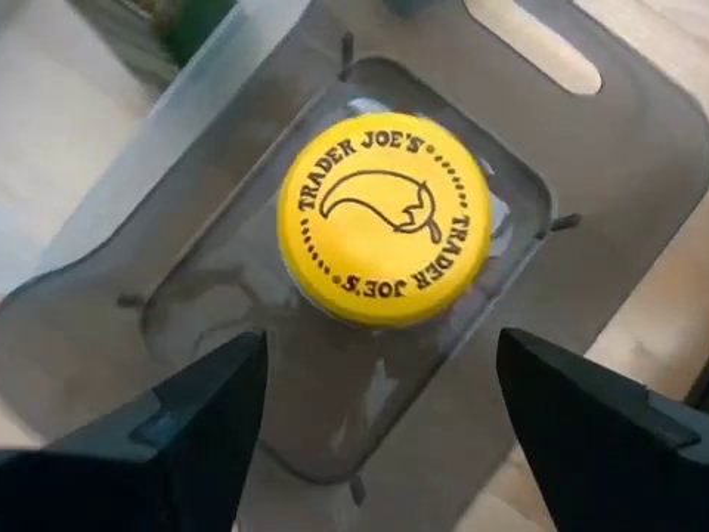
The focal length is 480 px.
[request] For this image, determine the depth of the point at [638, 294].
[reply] Approx. 23.1 centimetres.
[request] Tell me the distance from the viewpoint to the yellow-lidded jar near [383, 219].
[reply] Approx. 10.9 centimetres.
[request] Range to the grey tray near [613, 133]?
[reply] Approx. 23.4 centimetres.
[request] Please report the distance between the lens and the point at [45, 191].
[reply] Approx. 22.5 centimetres.
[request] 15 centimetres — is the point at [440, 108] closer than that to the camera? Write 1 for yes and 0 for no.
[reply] 0
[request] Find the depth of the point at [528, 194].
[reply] Approx. 23.0 centimetres.
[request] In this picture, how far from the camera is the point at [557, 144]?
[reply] Approx. 23.3 centimetres.
